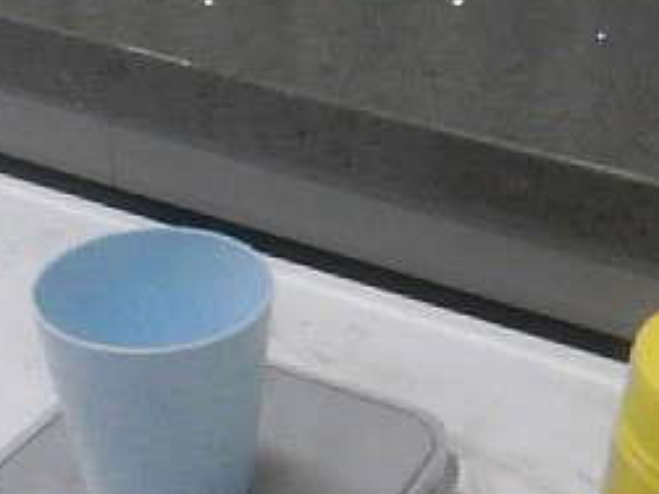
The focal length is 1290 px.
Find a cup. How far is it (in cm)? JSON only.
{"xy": [153, 316], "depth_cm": 43.2}
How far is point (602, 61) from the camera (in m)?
0.647
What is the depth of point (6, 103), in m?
0.703
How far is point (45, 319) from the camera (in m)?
0.394
